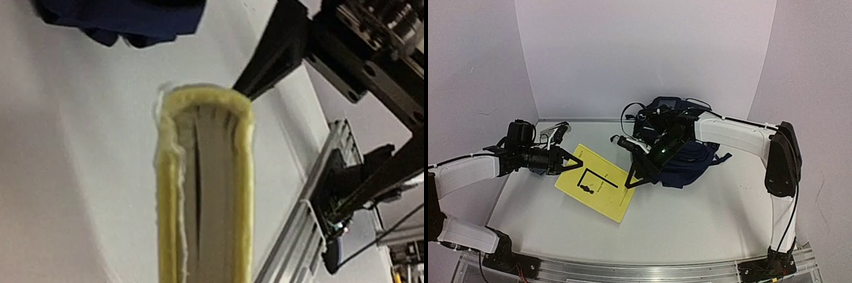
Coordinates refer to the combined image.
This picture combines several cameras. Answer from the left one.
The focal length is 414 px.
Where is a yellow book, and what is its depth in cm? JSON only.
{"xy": [205, 219], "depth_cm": 6.3}
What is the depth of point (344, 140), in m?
0.83
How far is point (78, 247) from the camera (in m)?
0.29
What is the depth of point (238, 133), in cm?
6.4
